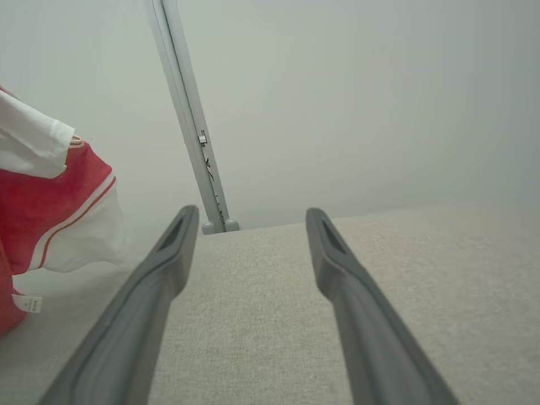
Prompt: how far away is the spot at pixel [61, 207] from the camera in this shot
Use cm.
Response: 30.4

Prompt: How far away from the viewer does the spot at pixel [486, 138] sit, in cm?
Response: 67.2

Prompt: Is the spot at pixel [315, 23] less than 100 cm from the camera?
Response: Yes

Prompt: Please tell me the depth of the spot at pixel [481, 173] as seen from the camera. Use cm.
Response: 70.9

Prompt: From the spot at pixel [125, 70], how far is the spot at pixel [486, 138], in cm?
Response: 89.2

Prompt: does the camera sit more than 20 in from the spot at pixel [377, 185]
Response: Yes

